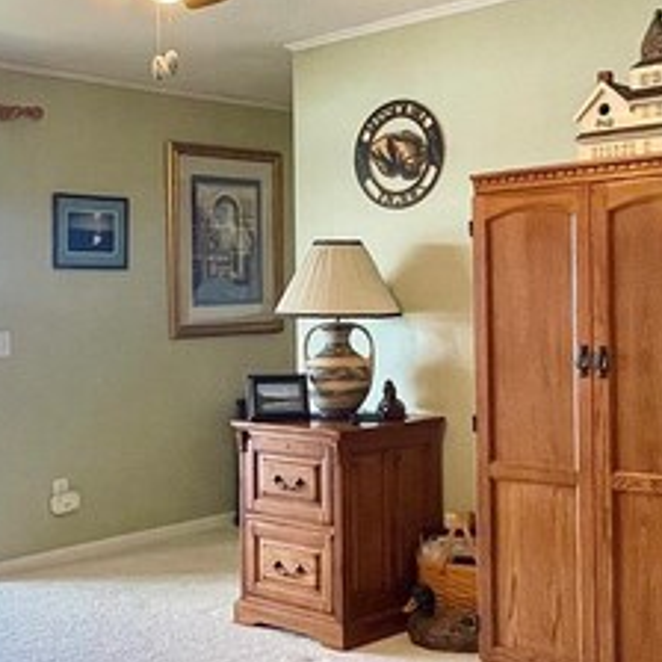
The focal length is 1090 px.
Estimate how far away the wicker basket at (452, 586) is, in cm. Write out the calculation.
Endpoints: (422, 553), (477, 613)
Real span ≈ 30.0 cm
Span in the image = sqrt((477 - 422)^2 + (613 - 553)^2) = 81 px
Distance = focal length * real span / span in the image = 1090 * 30.0 / 81 = 403.7 cm
